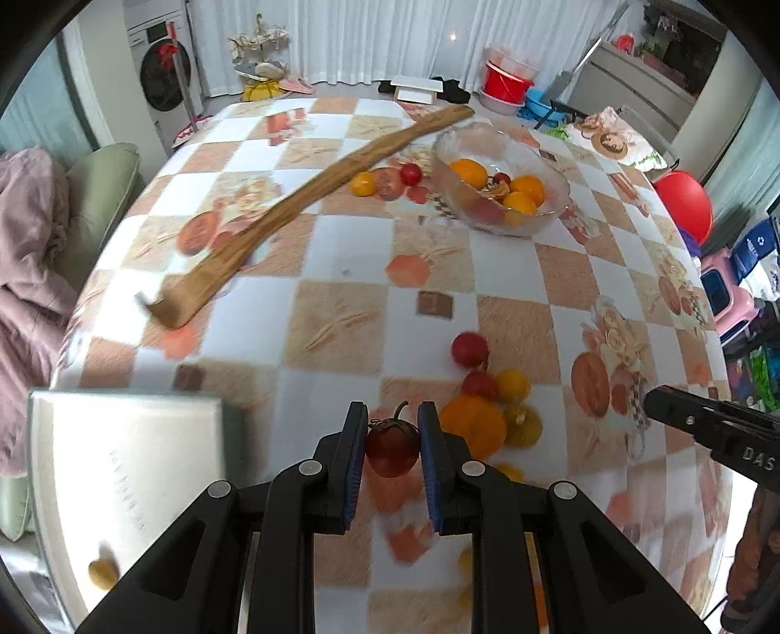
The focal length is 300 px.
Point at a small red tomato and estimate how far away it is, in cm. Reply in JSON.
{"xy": [469, 346], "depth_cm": 17.6}
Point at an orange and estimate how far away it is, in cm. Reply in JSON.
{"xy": [469, 170], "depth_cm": 22.8}
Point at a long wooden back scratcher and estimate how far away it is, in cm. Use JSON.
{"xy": [188, 296], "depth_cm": 18.5}
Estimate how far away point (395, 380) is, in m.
0.181
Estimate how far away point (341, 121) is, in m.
0.303
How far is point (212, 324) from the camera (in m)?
0.185
